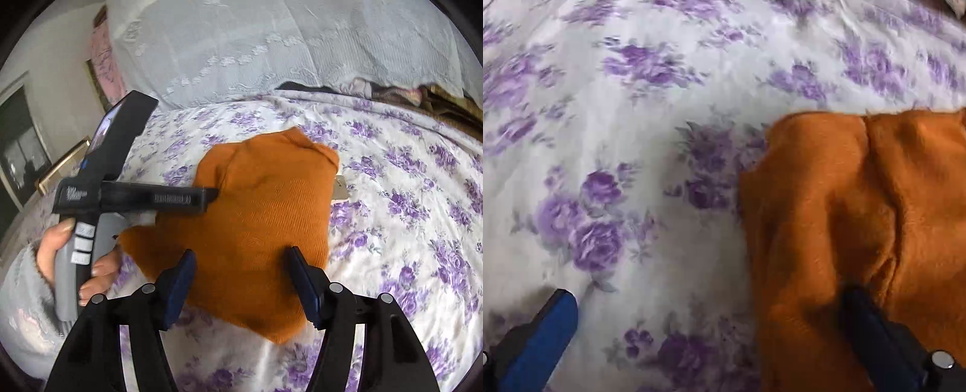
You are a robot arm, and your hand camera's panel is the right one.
- Could you estimate how far the surface at (816, 192) is from the camera? No need to be exact.
- Approx. 105 mm.
- the folded orange knit garment at (908, 227) or the floral bedsheet at (556, 125) nearer to camera
- The folded orange knit garment.
- Looking at this photo, what's the depth of the surface at (793, 299)? No need to be exact.
- Approx. 94 mm.
- Which is closer to the camera if you compare the surface at (796, 27) and the surface at (577, 135)?
- The surface at (577, 135).
- Depth estimate for the surface at (848, 311), please. No need to be exact.
- Approx. 93 mm.
- Distance of the surface at (926, 195) from the lens? No need to be exact.
- Approx. 102 mm.
- Depth estimate for the surface at (922, 29), please. No need to be exact.
- Approx. 253 mm.
